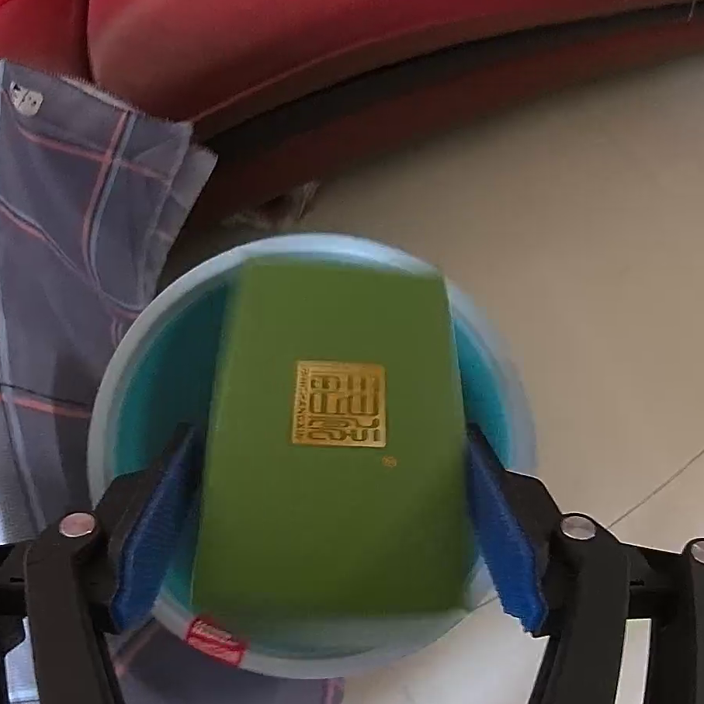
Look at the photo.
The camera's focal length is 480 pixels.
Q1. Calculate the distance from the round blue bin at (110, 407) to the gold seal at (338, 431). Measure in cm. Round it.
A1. 18cm

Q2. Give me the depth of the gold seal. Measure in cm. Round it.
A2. 11cm

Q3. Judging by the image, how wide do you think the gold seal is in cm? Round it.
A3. 2cm

